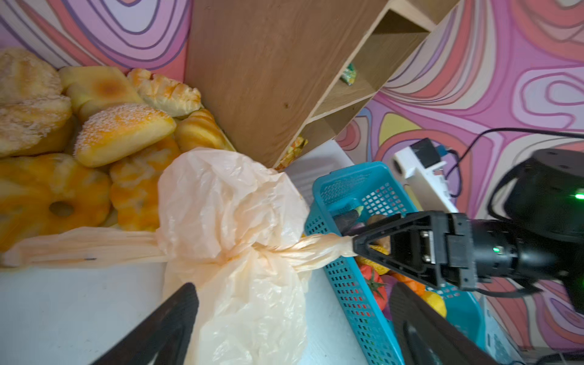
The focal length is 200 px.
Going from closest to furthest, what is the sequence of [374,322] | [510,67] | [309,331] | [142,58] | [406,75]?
[374,322] → [309,331] → [142,58] → [510,67] → [406,75]

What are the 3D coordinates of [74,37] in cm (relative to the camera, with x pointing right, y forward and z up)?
(-29.7, 27.5, 18.0)

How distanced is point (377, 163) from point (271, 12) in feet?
1.143

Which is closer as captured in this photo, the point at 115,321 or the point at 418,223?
the point at 418,223

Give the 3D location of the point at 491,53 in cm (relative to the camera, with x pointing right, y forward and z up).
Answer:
(39.8, 41.0, 23.8)

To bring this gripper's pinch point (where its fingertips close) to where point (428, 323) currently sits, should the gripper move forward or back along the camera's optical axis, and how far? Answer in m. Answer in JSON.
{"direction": "back", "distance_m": 0.024}

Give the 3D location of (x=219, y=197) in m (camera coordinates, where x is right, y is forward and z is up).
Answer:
(-0.067, 0.185, -0.015)

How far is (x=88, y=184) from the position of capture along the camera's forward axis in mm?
245

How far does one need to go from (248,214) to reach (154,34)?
0.349 m

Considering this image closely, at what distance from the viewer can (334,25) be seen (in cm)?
21.7

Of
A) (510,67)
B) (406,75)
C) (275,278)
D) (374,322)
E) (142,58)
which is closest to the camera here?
(275,278)

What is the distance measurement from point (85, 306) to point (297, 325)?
22.7cm

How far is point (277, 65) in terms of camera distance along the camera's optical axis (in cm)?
27.9

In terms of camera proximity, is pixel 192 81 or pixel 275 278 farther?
pixel 192 81

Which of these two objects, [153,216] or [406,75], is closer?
[153,216]

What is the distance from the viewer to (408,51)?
43.9 centimetres

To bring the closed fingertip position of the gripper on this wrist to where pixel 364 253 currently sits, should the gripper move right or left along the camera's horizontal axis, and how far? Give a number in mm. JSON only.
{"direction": "right", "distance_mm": 74}

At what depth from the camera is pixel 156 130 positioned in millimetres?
276

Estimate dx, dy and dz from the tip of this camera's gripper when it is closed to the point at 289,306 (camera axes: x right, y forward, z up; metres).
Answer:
(-0.003, 0.100, -0.062)

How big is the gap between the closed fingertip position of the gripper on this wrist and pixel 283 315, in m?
0.119

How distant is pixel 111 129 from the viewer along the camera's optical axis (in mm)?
241

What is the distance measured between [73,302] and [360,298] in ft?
1.141

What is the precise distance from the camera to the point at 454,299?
0.415m

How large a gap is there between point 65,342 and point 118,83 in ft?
1.008

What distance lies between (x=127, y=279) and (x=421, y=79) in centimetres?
66.4

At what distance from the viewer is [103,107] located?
0.277m

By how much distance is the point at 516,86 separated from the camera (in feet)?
1.326
